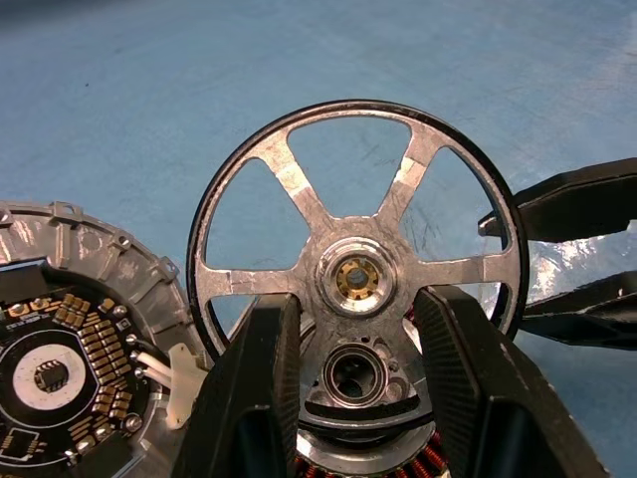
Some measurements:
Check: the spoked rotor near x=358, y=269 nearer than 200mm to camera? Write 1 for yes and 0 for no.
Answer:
1
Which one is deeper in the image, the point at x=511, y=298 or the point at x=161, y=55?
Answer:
point at x=161, y=55
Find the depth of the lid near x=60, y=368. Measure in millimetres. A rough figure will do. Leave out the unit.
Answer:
97
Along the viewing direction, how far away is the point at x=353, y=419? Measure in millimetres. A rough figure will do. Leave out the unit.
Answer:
100
